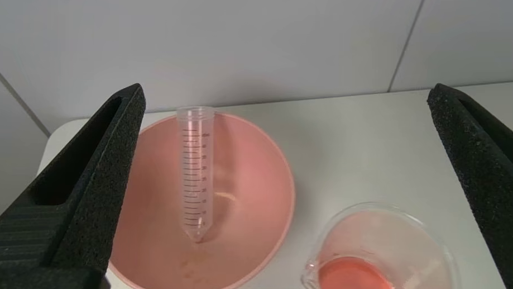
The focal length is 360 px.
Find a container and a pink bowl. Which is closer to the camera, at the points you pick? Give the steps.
Container: at (384, 254), depth ≈ 29.2 cm
Pink bowl: at (253, 188), depth ≈ 32.2 cm
Compare the depths: 29.2 < 32.2
Closer to the camera: container
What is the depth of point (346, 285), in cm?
29.3
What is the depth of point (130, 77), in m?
0.361
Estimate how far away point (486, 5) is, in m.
0.334
